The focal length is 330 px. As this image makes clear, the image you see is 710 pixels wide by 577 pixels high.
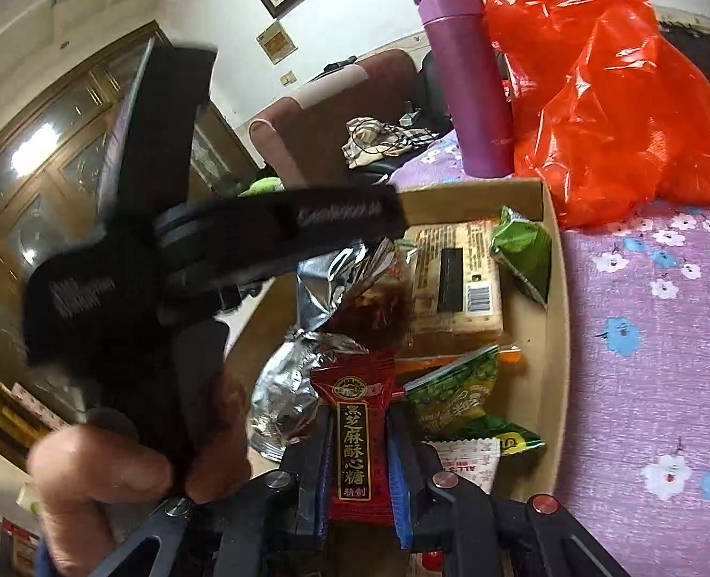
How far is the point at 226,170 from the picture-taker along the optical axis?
3.183 m

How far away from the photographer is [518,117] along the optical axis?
0.293 meters

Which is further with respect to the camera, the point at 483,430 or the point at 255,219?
the point at 483,430

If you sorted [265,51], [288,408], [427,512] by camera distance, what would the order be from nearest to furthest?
[427,512] → [288,408] → [265,51]

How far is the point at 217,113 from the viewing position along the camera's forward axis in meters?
2.973

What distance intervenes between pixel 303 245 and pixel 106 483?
0.086 metres

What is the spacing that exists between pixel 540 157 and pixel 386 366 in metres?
0.216

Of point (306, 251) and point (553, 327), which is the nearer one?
point (306, 251)

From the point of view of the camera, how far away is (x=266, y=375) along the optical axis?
0.203 m

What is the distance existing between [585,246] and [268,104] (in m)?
3.109

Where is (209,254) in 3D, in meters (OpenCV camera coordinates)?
(-0.032, -0.008, 0.069)

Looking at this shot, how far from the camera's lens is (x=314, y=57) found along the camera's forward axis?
200.2 cm

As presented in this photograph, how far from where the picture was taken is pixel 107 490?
0.058 metres

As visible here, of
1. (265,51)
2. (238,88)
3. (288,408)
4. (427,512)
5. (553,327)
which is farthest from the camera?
(238,88)

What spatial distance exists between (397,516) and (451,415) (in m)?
0.073

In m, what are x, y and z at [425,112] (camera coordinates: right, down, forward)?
(0.367, -0.946, 1.552)

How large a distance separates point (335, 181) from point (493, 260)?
134.2cm

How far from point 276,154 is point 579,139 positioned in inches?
51.26

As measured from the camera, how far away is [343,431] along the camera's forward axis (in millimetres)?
106

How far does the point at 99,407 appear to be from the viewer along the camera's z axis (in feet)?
0.220

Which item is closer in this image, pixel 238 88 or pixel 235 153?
pixel 238 88

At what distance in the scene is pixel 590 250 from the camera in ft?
0.630

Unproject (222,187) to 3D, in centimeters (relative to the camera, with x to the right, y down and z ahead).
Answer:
(-138.5, -110.7, 320.1)
